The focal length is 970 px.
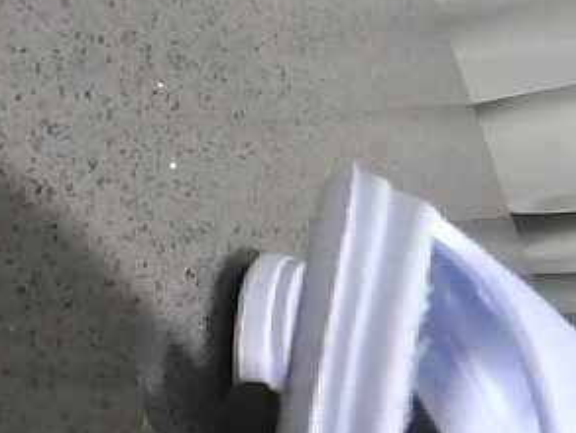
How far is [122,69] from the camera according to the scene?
12.12 inches

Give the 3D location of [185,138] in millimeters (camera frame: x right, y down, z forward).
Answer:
(-36, -27, 341)

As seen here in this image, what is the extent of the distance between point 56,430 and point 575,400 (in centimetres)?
16.8

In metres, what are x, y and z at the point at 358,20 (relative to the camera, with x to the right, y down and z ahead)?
(0.039, -0.109, 0.534)

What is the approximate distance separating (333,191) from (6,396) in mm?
166

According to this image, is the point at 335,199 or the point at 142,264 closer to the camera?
the point at 335,199

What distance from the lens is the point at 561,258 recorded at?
1.064m

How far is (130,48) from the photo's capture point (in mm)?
314

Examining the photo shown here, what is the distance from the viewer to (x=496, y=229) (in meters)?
0.879

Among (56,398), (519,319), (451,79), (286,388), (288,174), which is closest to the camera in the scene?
(286,388)

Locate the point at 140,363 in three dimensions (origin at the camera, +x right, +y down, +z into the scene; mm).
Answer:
(-45, 45, 302)

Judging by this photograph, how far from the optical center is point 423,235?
101 millimetres

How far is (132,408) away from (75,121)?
0.088m

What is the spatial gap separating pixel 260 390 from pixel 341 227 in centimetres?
2.3

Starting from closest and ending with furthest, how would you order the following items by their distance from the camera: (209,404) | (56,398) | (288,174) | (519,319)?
(519,319), (56,398), (209,404), (288,174)

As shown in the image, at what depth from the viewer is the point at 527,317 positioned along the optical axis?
135 mm

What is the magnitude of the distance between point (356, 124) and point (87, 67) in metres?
0.242

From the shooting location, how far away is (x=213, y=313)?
0.348m

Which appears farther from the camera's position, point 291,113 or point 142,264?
point 291,113

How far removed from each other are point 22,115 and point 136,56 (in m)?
0.064

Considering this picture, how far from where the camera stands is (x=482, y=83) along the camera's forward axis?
31.81 inches

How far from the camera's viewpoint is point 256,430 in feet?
0.326
